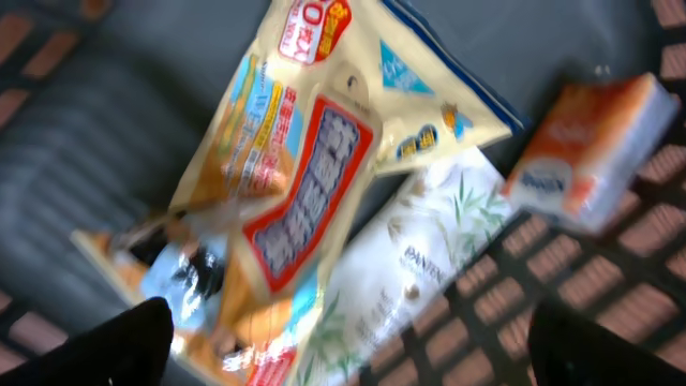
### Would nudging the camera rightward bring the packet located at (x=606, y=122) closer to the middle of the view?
Yes

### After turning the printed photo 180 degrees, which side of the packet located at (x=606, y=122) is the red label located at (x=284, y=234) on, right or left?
Right

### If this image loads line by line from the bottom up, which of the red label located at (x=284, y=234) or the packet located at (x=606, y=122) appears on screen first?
The red label

